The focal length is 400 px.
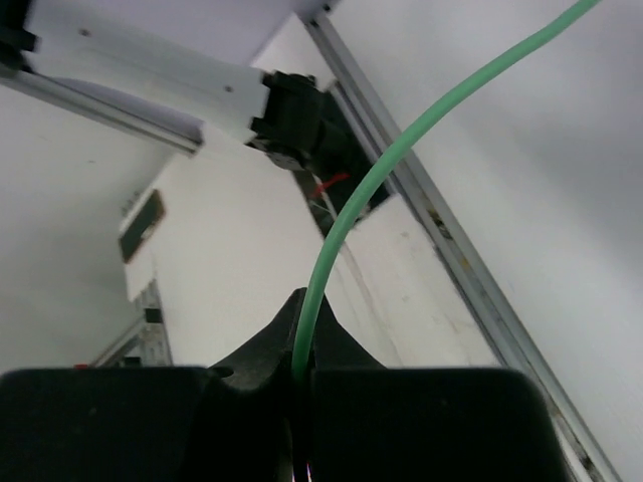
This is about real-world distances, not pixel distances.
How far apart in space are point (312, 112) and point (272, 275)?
0.241m

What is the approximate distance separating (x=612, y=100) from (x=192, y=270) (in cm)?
61.6

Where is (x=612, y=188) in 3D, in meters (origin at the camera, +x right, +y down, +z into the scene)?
(0.233, -0.045, 0.317)

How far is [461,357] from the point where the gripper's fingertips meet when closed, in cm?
27.3

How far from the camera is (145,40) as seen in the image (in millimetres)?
341

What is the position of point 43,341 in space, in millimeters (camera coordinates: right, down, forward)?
(-875, 307, 1228)

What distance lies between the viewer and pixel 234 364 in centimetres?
7.8

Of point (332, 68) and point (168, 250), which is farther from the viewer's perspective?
point (168, 250)

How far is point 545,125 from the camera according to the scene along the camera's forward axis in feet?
1.176

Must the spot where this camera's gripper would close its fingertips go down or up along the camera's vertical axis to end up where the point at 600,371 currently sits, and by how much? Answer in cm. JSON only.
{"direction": "down", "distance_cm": 7.9}

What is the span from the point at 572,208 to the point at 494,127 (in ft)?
0.361

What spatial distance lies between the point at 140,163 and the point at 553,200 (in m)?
0.736

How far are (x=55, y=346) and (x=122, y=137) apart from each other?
91.1 centimetres

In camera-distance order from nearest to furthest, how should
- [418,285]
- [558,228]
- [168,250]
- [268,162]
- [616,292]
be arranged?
[616,292] < [558,228] < [418,285] < [268,162] < [168,250]

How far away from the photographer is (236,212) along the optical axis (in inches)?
25.08

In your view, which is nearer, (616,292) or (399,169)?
(616,292)

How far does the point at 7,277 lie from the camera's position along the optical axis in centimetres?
94.2

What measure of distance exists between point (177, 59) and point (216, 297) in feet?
1.239

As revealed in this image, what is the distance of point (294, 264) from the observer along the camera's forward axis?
1.753ft

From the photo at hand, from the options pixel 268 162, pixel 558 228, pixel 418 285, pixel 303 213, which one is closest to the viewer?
pixel 558 228

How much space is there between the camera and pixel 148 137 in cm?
67.0

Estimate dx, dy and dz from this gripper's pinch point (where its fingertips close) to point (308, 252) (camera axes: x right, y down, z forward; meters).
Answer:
(-0.014, -0.008, 0.372)

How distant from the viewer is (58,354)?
132.7cm

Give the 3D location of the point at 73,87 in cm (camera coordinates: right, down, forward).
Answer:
(-36.6, -22.9, 57.5)

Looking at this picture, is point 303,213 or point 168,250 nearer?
point 303,213

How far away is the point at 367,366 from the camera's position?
0.254 feet

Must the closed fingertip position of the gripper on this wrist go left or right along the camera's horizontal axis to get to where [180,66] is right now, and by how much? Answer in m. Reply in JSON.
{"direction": "left", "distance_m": 0.123}
